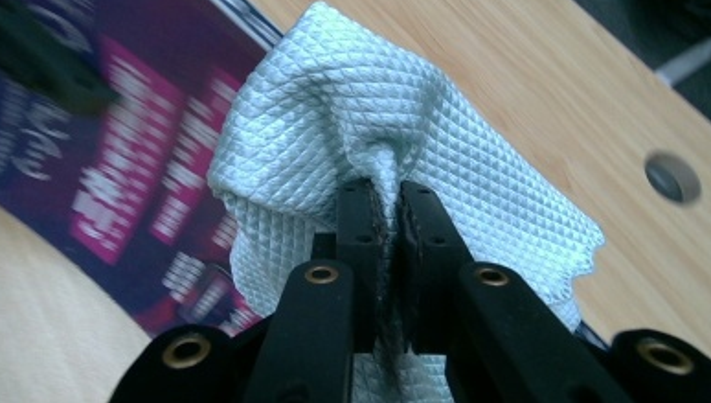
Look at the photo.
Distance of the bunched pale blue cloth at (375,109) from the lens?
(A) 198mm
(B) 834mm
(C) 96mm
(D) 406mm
C
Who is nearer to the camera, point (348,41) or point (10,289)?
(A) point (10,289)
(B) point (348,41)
B
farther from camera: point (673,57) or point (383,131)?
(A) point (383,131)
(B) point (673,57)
B
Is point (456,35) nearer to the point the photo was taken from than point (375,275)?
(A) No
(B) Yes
A
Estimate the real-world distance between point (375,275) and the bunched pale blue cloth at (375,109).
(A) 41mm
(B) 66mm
A
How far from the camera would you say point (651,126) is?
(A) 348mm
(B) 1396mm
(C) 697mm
A
